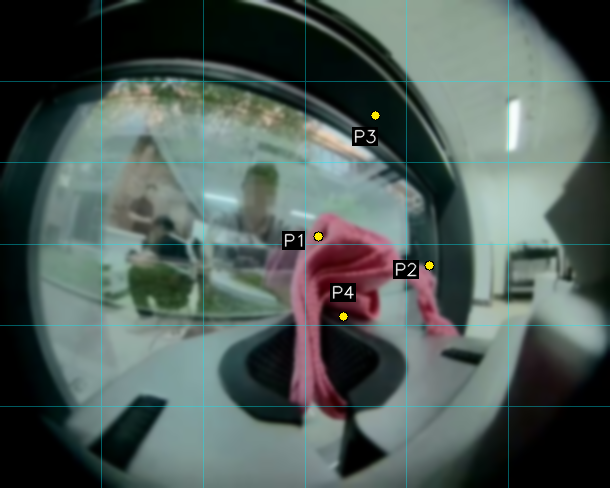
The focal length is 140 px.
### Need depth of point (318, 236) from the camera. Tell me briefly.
8.8 cm.

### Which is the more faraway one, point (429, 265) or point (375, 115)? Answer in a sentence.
The more distant is point (429, 265).

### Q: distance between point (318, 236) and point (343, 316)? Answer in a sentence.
I'd say 4.8 cm.

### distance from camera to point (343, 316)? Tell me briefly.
About 6.9 cm.

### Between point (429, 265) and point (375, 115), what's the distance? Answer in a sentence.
That's roughly 37.9 cm.

